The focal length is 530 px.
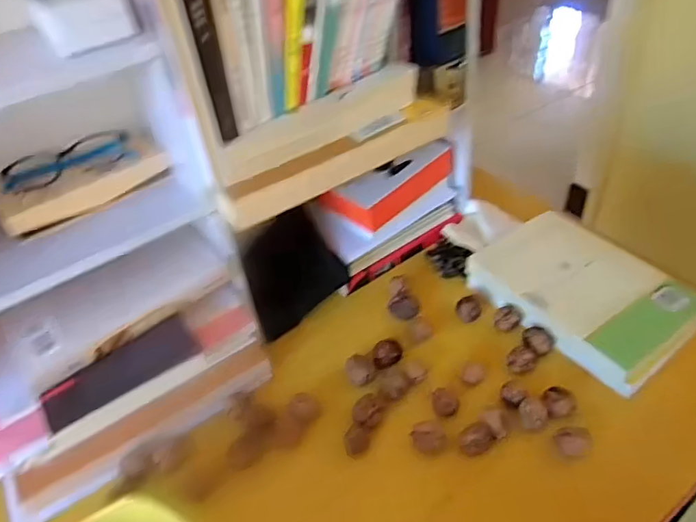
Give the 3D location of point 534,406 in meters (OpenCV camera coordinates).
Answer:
(0.200, 0.157, 0.559)

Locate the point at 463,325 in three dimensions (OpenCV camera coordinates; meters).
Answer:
(0.152, 0.086, 0.686)

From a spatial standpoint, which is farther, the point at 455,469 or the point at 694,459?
the point at 694,459

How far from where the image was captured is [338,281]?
2.327ft

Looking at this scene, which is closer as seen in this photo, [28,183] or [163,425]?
[28,183]

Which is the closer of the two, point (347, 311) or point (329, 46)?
point (329, 46)

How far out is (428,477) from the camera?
0.532 m

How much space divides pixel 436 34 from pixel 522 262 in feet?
1.075

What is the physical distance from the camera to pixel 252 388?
611 mm

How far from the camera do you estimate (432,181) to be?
76.7cm

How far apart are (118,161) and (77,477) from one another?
33.4 centimetres

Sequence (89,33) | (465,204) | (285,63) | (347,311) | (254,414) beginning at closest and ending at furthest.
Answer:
(89,33) < (285,63) < (254,414) < (347,311) < (465,204)

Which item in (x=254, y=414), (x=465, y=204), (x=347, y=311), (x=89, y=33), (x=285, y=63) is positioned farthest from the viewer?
(x=465, y=204)

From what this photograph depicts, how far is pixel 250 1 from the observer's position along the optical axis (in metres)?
0.472

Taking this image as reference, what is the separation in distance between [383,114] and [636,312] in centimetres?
38.0

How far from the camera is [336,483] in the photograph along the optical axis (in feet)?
1.748

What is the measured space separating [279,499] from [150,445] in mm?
161

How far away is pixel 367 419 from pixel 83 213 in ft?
1.202

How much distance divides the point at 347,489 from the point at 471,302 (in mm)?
280

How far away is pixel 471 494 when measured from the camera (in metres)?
0.527

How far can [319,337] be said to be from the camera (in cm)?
66.5

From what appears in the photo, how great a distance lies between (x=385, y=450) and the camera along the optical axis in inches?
21.60

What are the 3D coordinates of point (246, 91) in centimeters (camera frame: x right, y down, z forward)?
(-9.7, -16.2, 51.0)
